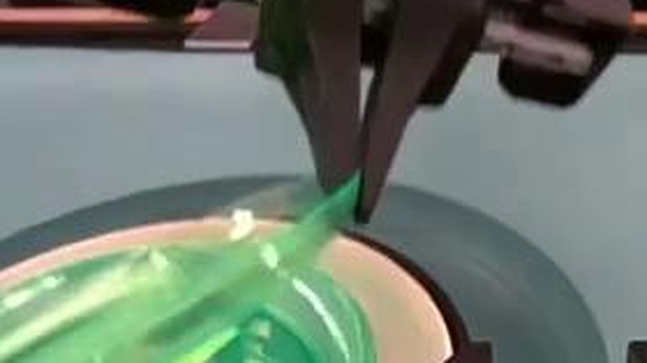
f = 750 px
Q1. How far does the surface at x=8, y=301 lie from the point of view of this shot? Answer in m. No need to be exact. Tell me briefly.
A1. The camera sees the surface at x=8, y=301 at a depth of 0.28 m.

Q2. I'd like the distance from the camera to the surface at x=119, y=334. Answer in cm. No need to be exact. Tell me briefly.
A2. Seen from the camera, the surface at x=119, y=334 lies at a depth of 26 cm.

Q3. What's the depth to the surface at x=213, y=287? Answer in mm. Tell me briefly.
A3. The estimated depth of the surface at x=213, y=287 from the camera is 271 mm.

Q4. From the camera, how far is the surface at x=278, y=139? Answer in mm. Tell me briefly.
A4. In this image, the depth of the surface at x=278, y=139 is roughly 481 mm.

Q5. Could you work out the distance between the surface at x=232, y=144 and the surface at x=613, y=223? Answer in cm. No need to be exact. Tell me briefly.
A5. The Euclidean distance from the surface at x=232, y=144 to the surface at x=613, y=223 measures 23 cm.

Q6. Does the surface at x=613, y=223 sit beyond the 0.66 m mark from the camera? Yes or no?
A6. no

